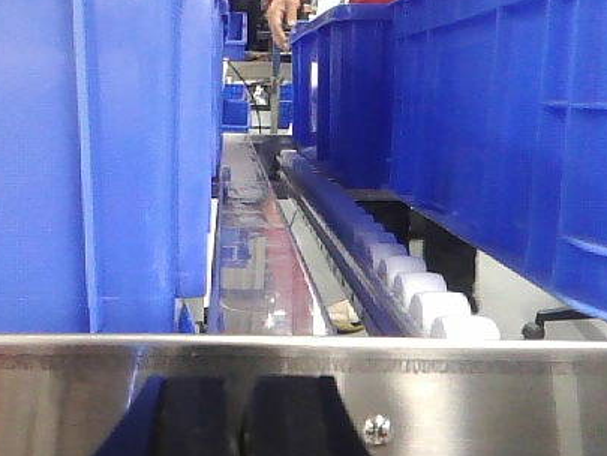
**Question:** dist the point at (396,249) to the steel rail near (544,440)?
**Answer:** 27.6 centimeters

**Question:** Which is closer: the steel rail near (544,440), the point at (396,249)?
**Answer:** the steel rail near (544,440)

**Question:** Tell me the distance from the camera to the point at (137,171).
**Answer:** 23.7 centimeters

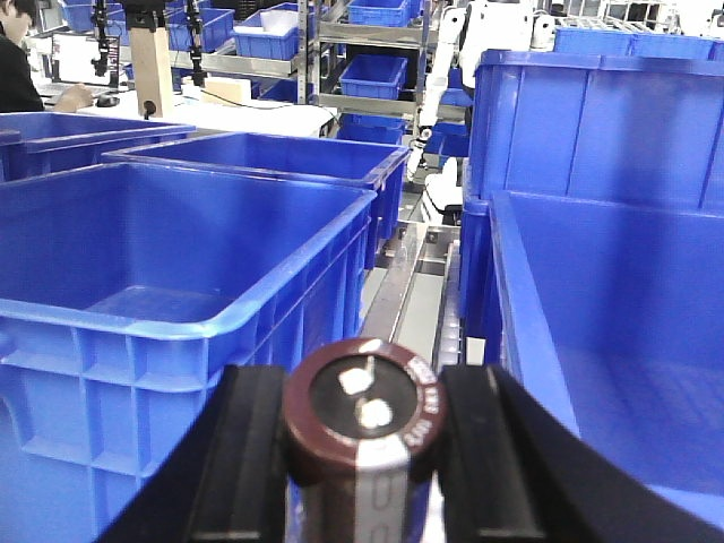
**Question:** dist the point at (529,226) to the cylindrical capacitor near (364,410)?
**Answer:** 56.1 centimeters

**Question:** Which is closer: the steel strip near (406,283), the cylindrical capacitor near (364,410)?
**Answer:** the cylindrical capacitor

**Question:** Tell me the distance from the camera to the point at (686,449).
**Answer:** 48.9 centimeters

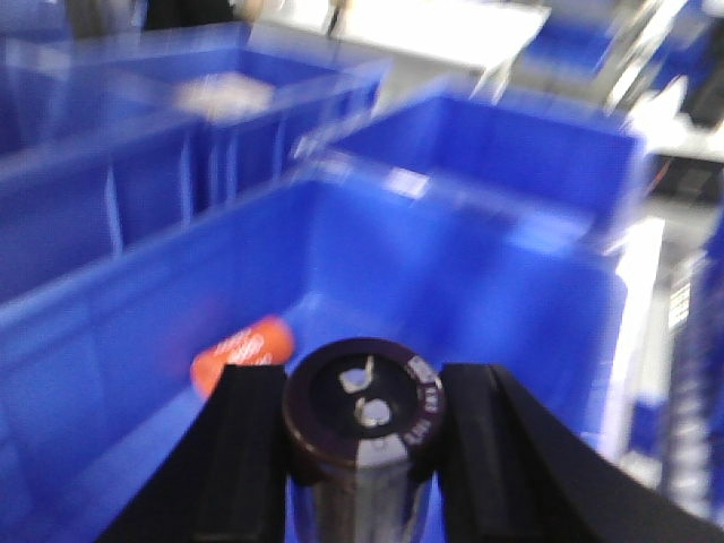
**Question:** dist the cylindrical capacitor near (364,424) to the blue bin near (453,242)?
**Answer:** 44.5 centimeters

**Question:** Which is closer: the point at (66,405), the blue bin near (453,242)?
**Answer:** the point at (66,405)

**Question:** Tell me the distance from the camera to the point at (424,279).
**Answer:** 55.6 centimeters

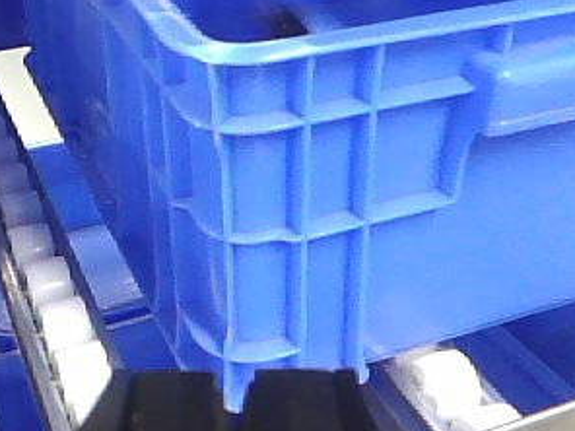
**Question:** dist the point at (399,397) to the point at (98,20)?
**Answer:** 22.6 centimeters

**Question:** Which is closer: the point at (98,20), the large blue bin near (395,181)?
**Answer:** the large blue bin near (395,181)

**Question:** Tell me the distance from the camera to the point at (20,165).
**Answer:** 57.1 centimeters

